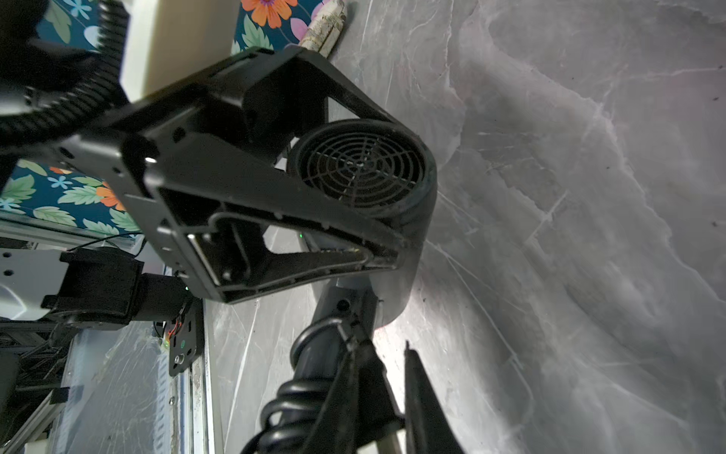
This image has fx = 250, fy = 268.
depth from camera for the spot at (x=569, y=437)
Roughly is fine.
14 centimetres
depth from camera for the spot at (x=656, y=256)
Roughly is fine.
14 centimetres
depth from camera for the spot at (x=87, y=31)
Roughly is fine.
40 centimetres
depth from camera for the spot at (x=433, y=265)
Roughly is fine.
21 centimetres
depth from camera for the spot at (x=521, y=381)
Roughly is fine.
16 centimetres
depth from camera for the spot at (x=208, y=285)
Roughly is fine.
10 centimetres
